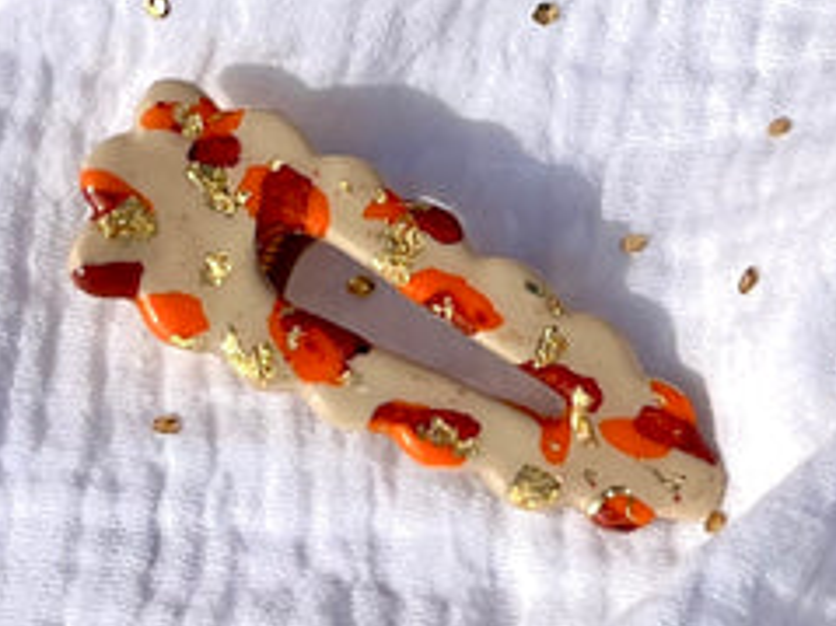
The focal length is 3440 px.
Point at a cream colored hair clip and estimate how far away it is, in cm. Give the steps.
Pixel: (379, 313)
Edges: (92, 159), (715, 501)
Apparent span = √((715 - 92)² + (501 - 159)²) = 711 px
Physical span ≈ 6.5 cm
Distance = focal length × physical span / apparent span = 3440 × 6.5 / 711 = 31.4 cm
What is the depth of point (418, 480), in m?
0.317
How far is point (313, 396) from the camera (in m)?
0.314
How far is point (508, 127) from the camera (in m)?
0.328
